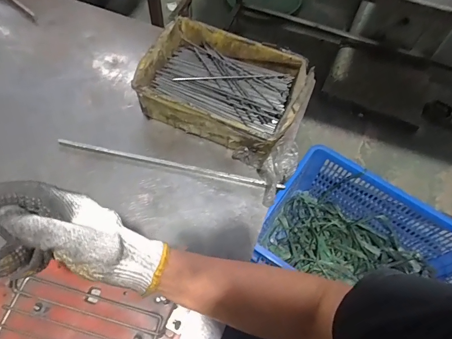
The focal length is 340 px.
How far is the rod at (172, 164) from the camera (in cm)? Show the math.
Edges: (58, 142), (266, 185)
Actual size ≈ 33.3 cm
Size in the image = √((266 - 58)² + (185 - 142)²) = 212 px
Depth = focal length × actual size / size in the image = 340 × 33.3 / 212 = 53.4 cm
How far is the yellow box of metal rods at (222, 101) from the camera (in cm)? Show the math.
Edges: (141, 57), (300, 121)
Actual size ≈ 28.6 cm
Size in the image = √((300 - 141)² + (121 - 57)²) = 171 px
Depth = focal length × actual size / size in the image = 340 × 28.6 / 171 = 56.9 cm
